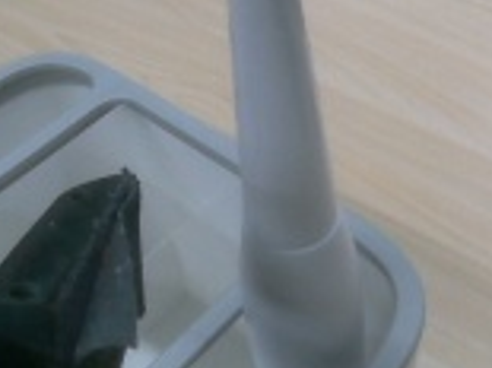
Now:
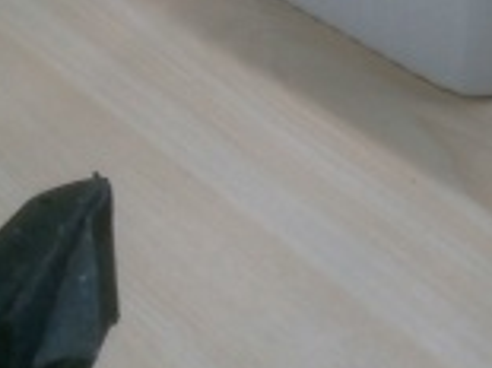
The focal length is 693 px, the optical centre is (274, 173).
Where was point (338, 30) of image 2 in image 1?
out of view
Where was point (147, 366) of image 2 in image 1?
out of view
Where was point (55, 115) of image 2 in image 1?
out of view
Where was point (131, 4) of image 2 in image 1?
out of view
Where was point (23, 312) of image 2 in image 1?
on the gripper
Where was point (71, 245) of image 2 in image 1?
on the gripper
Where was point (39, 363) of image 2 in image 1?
on the gripper
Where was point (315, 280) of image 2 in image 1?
out of view
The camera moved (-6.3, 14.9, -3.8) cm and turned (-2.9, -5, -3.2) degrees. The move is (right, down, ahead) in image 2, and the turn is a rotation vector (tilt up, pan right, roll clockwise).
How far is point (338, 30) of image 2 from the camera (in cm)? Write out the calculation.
Same point in image 1: out of view, so can't triangulate
Estimated depth ≈ 27.9 cm
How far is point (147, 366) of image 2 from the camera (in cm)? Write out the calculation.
Same point in image 1: out of view, so can't triangulate
Estimated depth ≈ 20.5 cm
